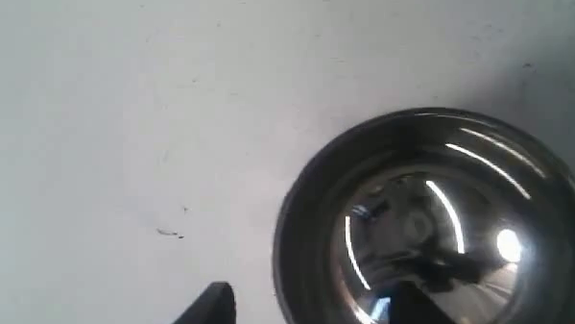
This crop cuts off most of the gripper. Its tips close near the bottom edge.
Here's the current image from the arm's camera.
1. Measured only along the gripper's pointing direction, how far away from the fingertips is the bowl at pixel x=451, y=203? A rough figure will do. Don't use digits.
Seven centimetres.
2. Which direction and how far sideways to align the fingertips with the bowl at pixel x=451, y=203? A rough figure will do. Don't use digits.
Right by six centimetres.
